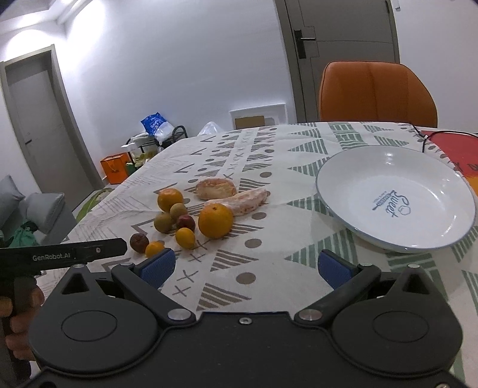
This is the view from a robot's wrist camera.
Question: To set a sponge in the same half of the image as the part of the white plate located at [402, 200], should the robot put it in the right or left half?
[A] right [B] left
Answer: [A] right

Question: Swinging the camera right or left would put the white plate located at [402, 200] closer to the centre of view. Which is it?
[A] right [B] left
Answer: [A] right

